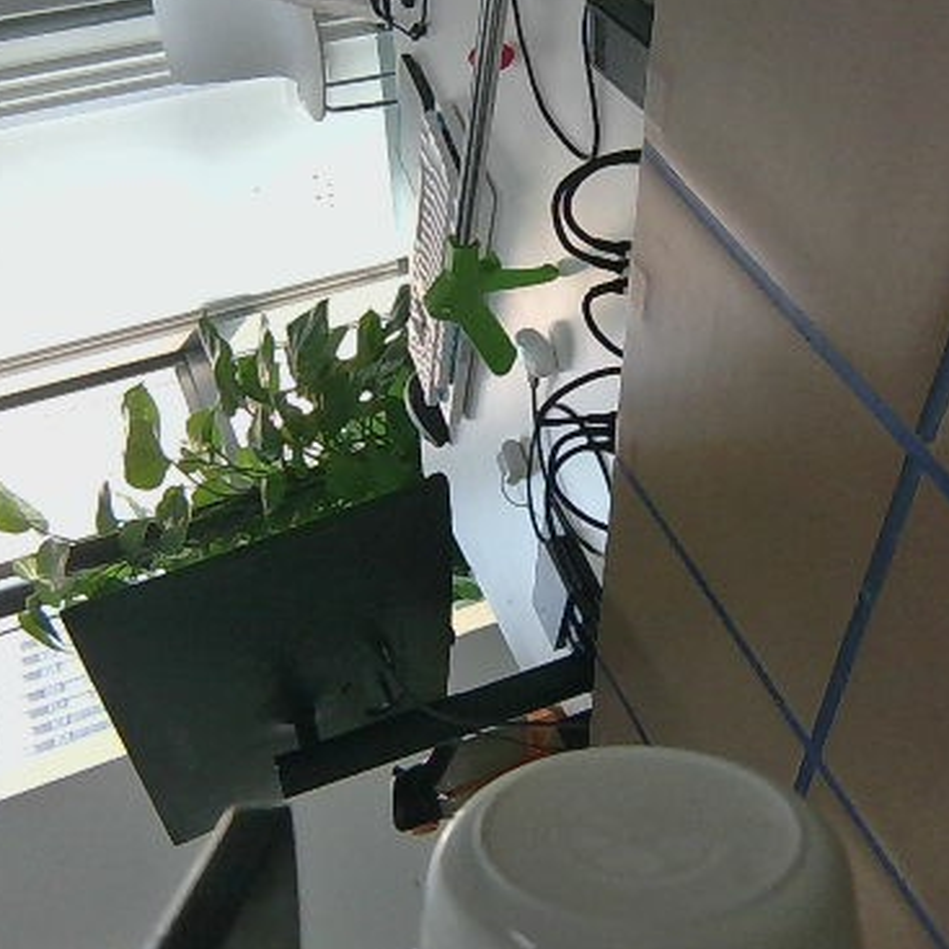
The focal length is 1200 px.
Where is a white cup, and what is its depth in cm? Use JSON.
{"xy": [608, 877], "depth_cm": 15.6}
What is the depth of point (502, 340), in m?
1.045
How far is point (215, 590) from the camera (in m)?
0.952
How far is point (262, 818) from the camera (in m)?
0.140
